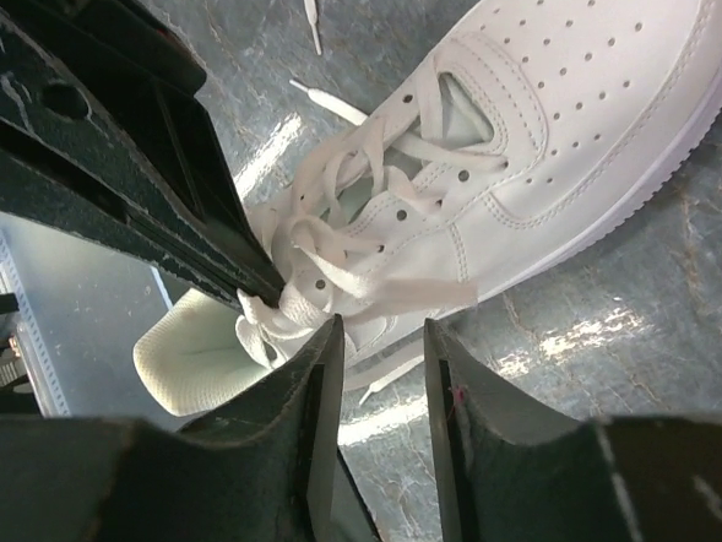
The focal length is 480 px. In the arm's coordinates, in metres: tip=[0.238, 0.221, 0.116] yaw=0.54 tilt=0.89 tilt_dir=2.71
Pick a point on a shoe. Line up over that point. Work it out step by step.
Shoe: pixel (565, 98)
Spot straight below the gripper: (449, 303)
Error right in the picture ~ 0.040 m
Error up in the picture ~ 0.071 m
Picture right, in the arm's axes = (cos(yaw), sin(yaw)) = (cos(0.54), sin(0.54)) = (0.858, 0.514)
Picture up, in the arm's axes = (-sin(yaw), cos(yaw)) = (-0.514, 0.858)
Move = error right * picture right + error up * picture up = 0.040 * (0.858, 0.514) + 0.071 * (-0.514, 0.858) = (-0.002, 0.081) m
Target = tip + move = (0.238, 0.221) + (-0.002, 0.081) = (0.236, 0.302) m
Distance to move = sqrt((-0.002)**2 + 0.081**2) = 0.081 m
Lined up before the move (within 0.02 m)? 0.081 >= 0.02, so no
